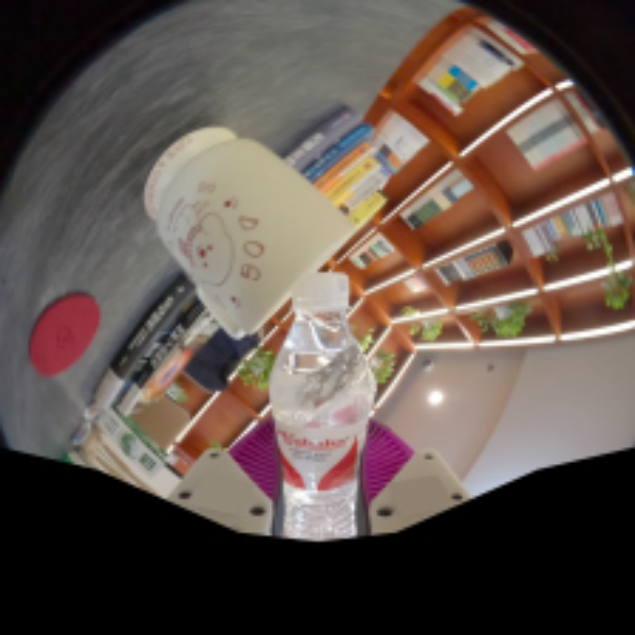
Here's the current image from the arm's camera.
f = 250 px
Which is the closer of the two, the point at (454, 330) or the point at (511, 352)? The point at (511, 352)
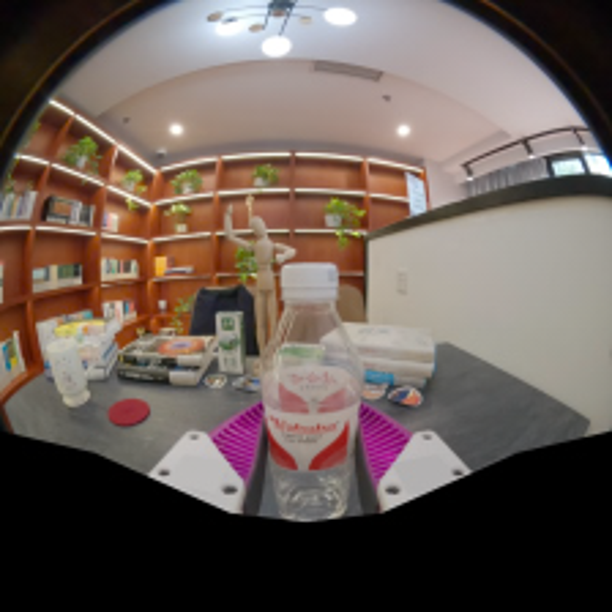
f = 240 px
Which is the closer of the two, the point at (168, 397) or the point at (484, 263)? The point at (168, 397)
